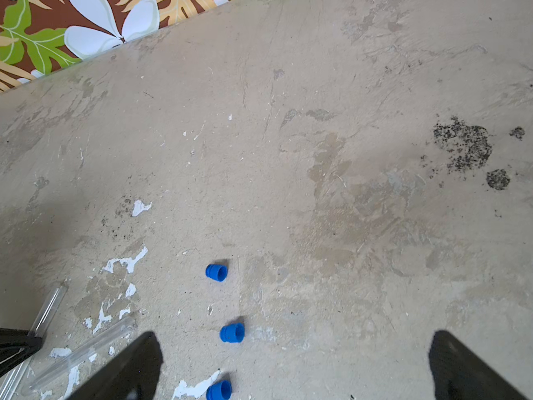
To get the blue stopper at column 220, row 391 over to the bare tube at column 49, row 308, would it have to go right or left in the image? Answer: left
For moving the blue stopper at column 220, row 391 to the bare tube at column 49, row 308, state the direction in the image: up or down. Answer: up
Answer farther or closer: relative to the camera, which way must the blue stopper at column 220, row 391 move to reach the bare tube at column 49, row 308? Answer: farther
